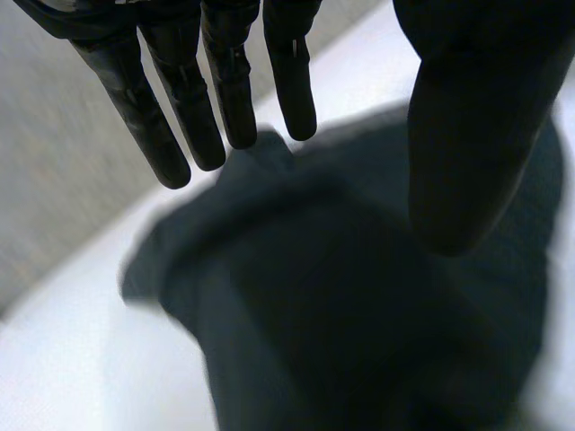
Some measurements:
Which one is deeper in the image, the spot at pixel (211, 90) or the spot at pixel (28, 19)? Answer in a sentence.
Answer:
Of the two, the spot at pixel (28, 19) and the spot at pixel (211, 90), the farther is the spot at pixel (211, 90).
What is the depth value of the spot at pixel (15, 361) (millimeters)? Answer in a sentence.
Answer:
The range from the camera to the spot at pixel (15, 361) is 537 mm.
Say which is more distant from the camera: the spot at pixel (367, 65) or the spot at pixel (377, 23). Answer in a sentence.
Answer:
For the spot at pixel (367, 65) versus the spot at pixel (377, 23), the deeper object is the spot at pixel (377, 23).
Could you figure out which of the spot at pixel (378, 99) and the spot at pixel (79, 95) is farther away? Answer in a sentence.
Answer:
Of the spot at pixel (378, 99) and the spot at pixel (79, 95), the one with the larger depth is the spot at pixel (79, 95).
